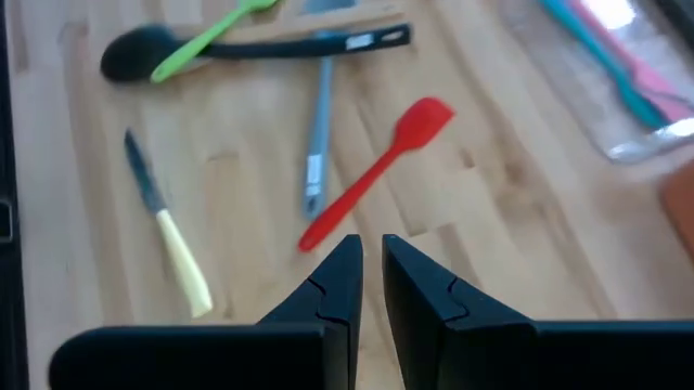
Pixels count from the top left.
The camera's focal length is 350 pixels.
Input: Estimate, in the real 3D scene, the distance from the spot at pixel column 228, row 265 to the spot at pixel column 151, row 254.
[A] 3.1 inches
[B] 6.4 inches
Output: [A]
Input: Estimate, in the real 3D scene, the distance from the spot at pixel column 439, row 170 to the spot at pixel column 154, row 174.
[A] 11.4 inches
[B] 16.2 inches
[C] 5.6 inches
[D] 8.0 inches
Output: [A]
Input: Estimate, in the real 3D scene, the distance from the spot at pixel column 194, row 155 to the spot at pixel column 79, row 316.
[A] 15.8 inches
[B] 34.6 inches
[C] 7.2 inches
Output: [C]
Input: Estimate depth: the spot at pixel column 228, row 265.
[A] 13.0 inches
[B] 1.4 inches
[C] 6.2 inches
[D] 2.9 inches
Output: [A]
